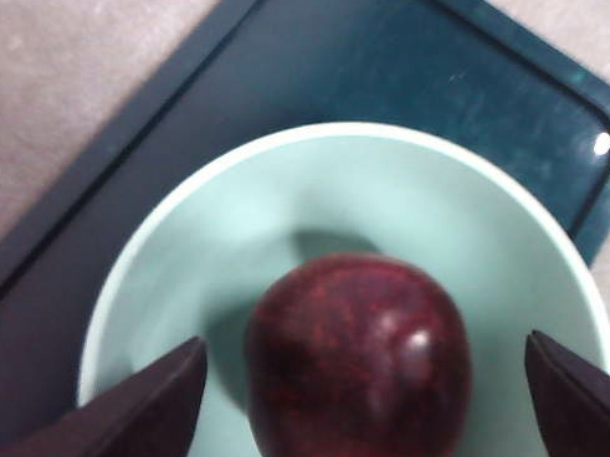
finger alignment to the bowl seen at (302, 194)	Left: 0.8 in, up: 0.8 in
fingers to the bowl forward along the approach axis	1.9 in
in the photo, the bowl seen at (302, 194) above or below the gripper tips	Above
